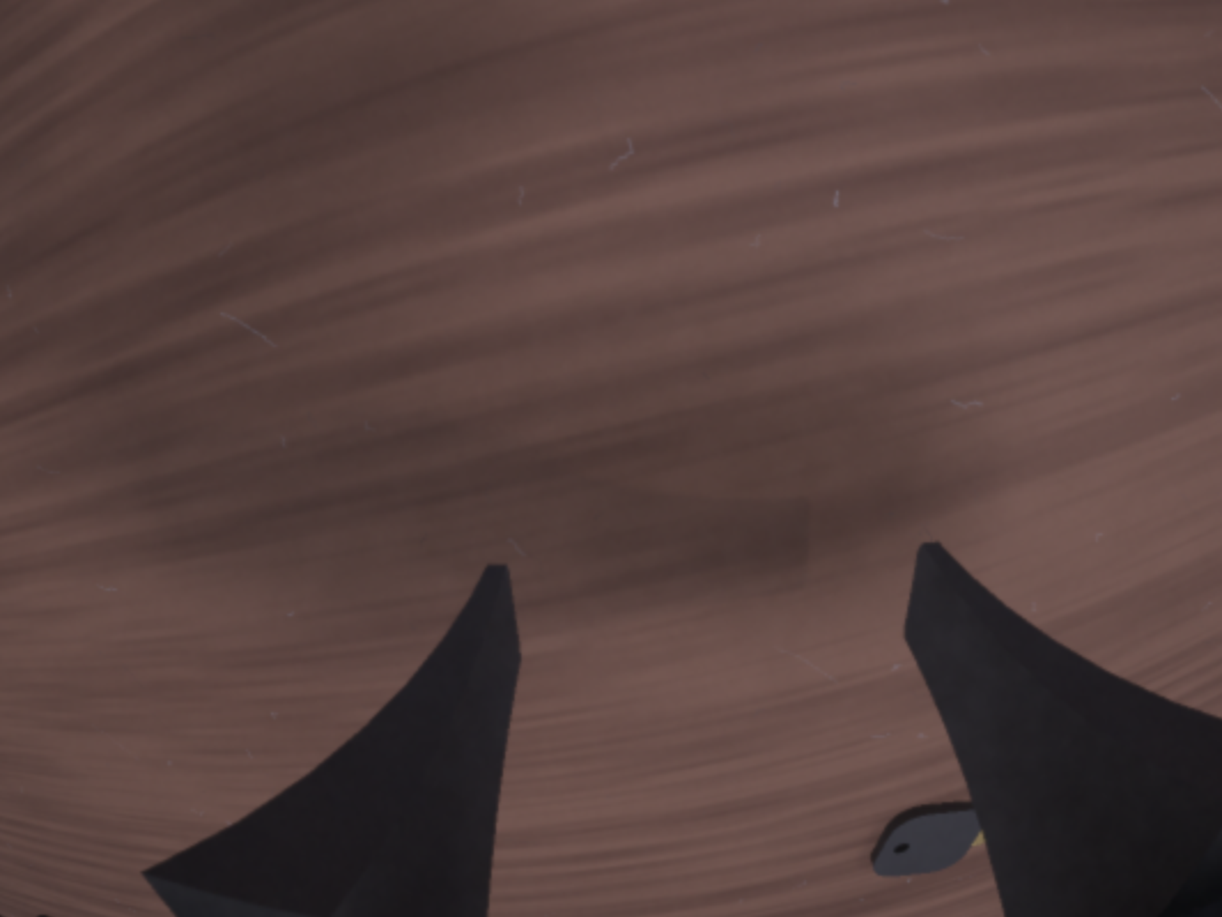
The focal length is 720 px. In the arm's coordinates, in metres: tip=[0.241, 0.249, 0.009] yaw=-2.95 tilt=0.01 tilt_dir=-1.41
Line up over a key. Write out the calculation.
Key: at (926, 840)
Where the gripper would land: (708, 551)
Error right in the picture ≈ 0.052 m
Error up in the picture ≈ -0.083 m
Picture right, in the arm's axes = (cos(yaw), sin(yaw)) = (cos(-2.95), sin(-2.95)) = (-0.982, -0.190)
Picture up, in the arm's axes = (-sin(yaw), cos(yaw)) = (0.190, -0.982)
Move = error right × picture right + error up × picture up = 0.052 × (-0.982, -0.190) + (-0.083) × (0.190, -0.982) = (-0.067, 0.072) m
Target = tip + move = (0.241, 0.249) + (-0.067, 0.072) = (0.174, 0.321) m
Distance to move = √((-0.067)² + 0.072²) = 0.098 m
Lined up before moving (within 0.02 m)? 0.098 ≥ 0.02, so no
